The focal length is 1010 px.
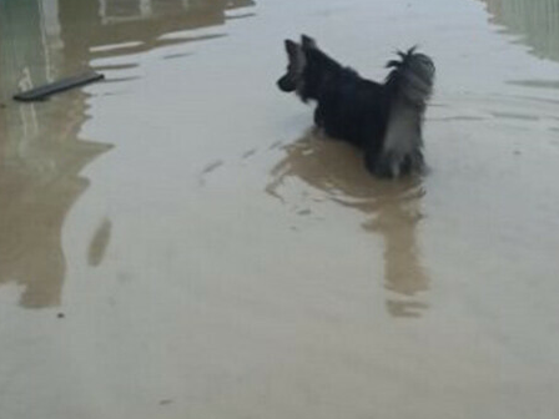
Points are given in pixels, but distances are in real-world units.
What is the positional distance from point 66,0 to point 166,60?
2891 mm

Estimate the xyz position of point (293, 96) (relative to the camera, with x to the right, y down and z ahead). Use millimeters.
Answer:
(99, -768, 6884)

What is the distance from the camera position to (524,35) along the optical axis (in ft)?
27.5

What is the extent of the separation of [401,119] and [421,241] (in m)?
0.82

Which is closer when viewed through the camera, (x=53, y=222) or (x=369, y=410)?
(x=369, y=410)

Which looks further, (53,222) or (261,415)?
(53,222)

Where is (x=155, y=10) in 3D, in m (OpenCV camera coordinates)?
(-1.18, -1.90, 9.71)

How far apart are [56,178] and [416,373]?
8.70 feet

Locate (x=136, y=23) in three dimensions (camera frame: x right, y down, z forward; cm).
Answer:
(-129, -169, 924)

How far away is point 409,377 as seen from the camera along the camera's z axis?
369 cm

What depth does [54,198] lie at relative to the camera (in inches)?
211

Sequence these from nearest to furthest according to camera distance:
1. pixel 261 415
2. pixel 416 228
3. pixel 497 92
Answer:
pixel 261 415
pixel 416 228
pixel 497 92

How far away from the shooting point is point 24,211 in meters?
5.22

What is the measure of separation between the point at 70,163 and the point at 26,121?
913mm

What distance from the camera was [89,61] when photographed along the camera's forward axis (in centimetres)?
796

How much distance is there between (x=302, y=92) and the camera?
629 cm

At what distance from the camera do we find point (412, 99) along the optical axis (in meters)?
5.22

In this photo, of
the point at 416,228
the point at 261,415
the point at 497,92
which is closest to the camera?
the point at 261,415

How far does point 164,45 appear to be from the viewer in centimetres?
837

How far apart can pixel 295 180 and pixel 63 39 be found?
391 centimetres

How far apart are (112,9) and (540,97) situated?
4.77 meters

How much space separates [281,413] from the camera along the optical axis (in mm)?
3506

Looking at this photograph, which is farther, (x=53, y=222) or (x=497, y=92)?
(x=497, y=92)
